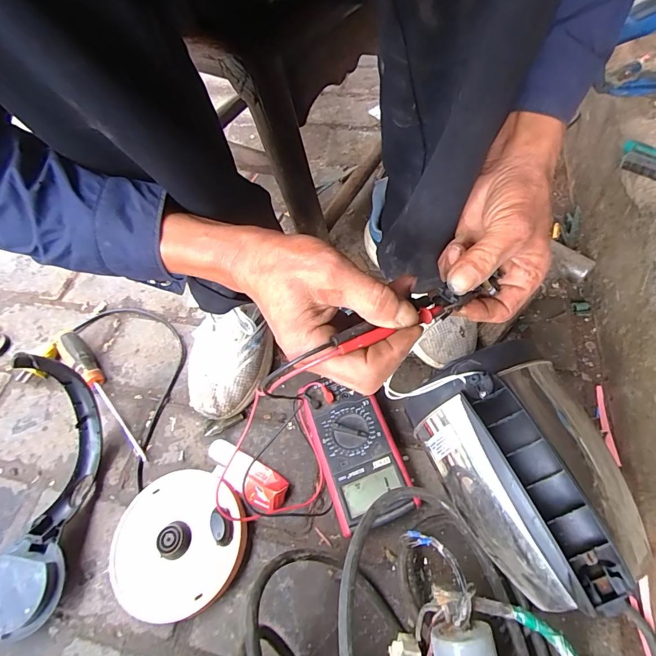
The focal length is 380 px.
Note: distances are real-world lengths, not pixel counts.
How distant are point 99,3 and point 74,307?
0.550 metres

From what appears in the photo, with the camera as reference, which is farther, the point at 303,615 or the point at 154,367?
the point at 154,367

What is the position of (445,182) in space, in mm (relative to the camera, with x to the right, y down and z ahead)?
(91, -112, 286)

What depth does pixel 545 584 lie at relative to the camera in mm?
280

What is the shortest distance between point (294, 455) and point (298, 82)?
0.448 meters

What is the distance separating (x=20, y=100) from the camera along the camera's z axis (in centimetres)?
22.4

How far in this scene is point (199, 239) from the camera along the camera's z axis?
25.9 centimetres

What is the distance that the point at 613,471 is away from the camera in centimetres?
29.4

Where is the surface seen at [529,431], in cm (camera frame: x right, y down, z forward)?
(14.3, 7.3, 25.7)

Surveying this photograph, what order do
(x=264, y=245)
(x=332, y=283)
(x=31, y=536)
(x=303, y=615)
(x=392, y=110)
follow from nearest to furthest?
1. (x=332, y=283)
2. (x=264, y=245)
3. (x=392, y=110)
4. (x=303, y=615)
5. (x=31, y=536)

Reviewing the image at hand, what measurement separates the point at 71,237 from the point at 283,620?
39.9 cm

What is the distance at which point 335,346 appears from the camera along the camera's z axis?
22.9 cm

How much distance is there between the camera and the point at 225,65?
1.265ft

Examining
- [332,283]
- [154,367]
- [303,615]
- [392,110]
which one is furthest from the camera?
[154,367]

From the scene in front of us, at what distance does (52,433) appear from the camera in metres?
0.535

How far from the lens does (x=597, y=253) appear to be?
0.519m

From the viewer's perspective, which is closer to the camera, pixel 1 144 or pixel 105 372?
pixel 1 144

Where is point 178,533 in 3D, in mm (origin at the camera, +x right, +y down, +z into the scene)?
(-159, 221, 413)

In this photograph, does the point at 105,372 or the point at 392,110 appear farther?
the point at 105,372

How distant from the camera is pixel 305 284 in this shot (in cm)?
23.2

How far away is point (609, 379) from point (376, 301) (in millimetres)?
403

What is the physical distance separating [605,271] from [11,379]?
34.01 inches

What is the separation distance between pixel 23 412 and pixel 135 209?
466mm
